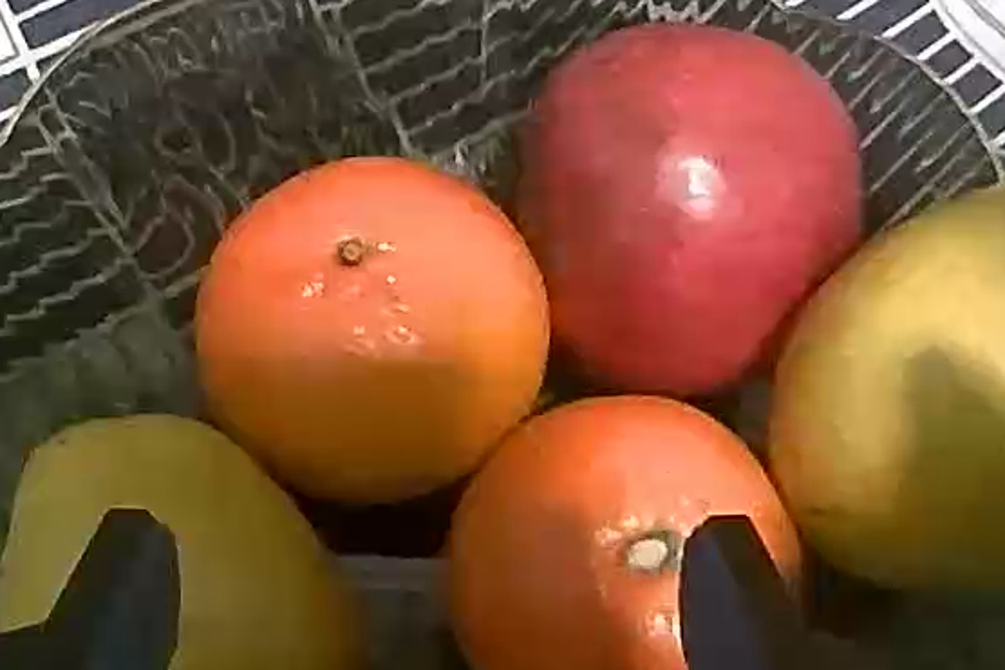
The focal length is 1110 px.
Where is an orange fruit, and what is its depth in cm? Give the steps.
Location: (373, 304)
Edge pixels: (247, 209), (492, 445)
Apparent size = √((492 - 247)² + (445 - 209)²) = 340 px
Real size ≈ 6.2 cm
Depth = focal length × real size / apparent size = 1110 × 6.2 / 340 = 20.2 cm
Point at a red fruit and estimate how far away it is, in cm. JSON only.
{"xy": [684, 158], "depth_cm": 18.9}
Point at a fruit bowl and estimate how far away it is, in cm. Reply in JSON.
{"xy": [31, 304], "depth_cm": 23.9}
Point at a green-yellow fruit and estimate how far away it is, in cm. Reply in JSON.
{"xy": [935, 450], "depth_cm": 15.6}
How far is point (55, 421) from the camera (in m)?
0.23
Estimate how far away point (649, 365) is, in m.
0.20
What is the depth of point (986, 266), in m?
0.16
